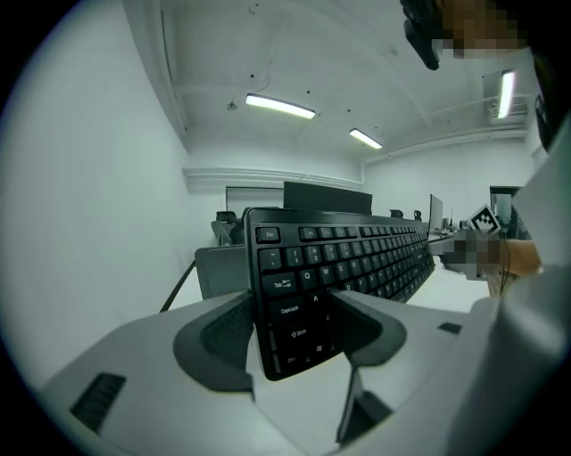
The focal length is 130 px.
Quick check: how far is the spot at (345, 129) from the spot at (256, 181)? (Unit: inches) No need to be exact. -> 107 inches.
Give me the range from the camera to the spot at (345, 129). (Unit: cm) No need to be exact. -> 294 centimetres.
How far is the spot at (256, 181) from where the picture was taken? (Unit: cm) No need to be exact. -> 322 centimetres.
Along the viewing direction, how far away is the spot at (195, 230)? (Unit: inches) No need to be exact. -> 112 inches.
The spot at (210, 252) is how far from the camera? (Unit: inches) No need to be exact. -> 12 inches.
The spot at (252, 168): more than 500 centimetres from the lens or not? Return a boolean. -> False
